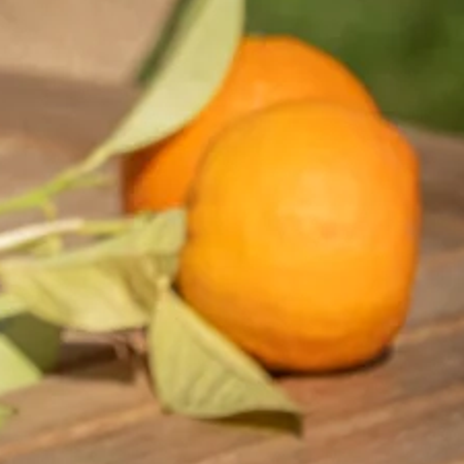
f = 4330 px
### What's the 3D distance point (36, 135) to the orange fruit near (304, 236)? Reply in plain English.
~1.0 feet

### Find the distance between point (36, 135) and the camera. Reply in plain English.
Depth: 5.1 feet.

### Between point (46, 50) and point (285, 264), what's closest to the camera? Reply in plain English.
Should be point (285, 264).

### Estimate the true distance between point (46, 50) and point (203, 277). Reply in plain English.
roughly 2.4 feet

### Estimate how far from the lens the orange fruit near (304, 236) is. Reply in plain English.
4.1 feet from the camera.

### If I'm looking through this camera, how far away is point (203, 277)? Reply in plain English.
4.2 feet from the camera.

